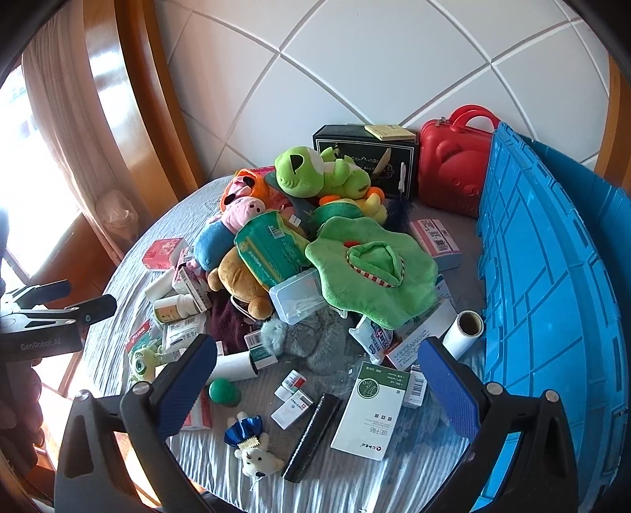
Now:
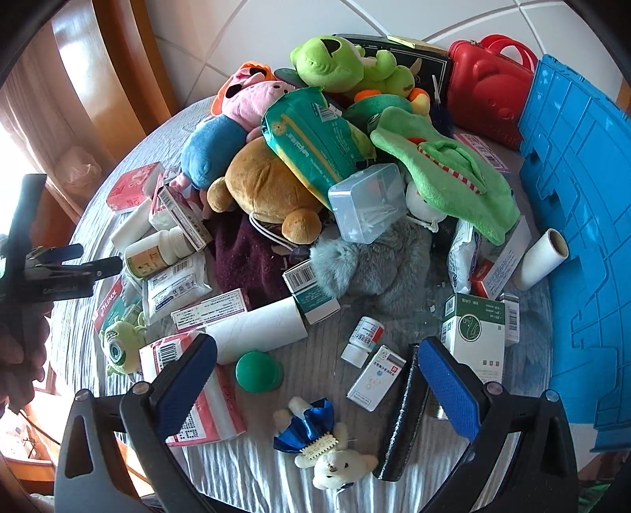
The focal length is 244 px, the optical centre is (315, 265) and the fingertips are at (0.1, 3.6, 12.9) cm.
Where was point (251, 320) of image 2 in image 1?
[224, 361]
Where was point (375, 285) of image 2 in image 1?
[298, 351]
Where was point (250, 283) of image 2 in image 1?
[229, 339]
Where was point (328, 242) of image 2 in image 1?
[273, 319]
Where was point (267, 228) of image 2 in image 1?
[241, 306]
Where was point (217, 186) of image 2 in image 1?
[213, 275]
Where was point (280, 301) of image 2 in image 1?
[242, 352]
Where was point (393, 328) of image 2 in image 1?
[317, 381]
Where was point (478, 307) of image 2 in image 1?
[381, 374]
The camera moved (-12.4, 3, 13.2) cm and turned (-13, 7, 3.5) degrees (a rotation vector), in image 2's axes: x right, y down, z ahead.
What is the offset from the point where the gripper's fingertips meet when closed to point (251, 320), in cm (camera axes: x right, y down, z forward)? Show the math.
Match in image 1: (224, 361)
Lens distortion: too large to triangulate
Depth by eye ≈ 23.1 cm
Right of the camera ≈ -6.3 cm
Down from the camera ≈ 5.4 cm
From the fingertips = (right, down, depth) - fingertips = (-6.3, 5.4, 23.1) - (0.1, 3.6, 12.9) = (-6.4, 1.8, 10.2) cm
Between the fingers? no
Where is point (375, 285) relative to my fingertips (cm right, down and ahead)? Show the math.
Match in image 1: (298, 351)
Lens distortion: small
With the camera's turn undone = (298, 351) rotated by (13, -7, -3.5) degrees = (273, 295)
Parallax in x = 273 - 375 = -102 px
Pixels from centre = 273 - 315 = -42 px
Depth = (focal length × move right - pixels from centre × move ahead) / parallax = (244 × (-12.4) - (-42) × 13.2) / (-102) = (-3025.6 - (-554.4)) / (-102) = -2471.2 / (-102) = 24.2 cm
Right of the camera = (x - centre x) × depth / focal length = (375 - 315) × 24.2 / 244 = 6.0 cm
Down from the camera = (y - centre y) × depth / focal length = (285 - 265) × 24.2 / 244 = 2.0 cm
From the fingertips = (right, down, depth) - fingertips = (6.0, 2.0, 24.2) - (0.1, 3.6, 12.9) = (5.9, -1.6, 11.3) cm
Between the fingers? no
